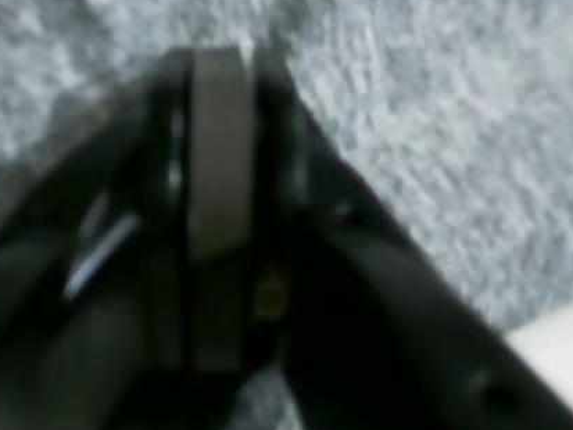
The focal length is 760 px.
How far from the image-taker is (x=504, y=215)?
0.129 m

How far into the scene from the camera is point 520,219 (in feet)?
0.425

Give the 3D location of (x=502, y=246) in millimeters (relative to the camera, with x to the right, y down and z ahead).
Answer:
(35, 5, 127)

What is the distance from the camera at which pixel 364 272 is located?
0.263ft

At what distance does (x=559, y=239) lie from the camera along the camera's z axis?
0.132 meters

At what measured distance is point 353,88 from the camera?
125mm

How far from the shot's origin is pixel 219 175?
98 mm

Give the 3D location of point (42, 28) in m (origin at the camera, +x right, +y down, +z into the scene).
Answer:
(-0.038, -0.029, 0.111)

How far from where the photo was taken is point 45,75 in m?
0.110

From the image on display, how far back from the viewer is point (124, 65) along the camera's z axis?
0.375 feet

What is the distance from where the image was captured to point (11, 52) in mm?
109
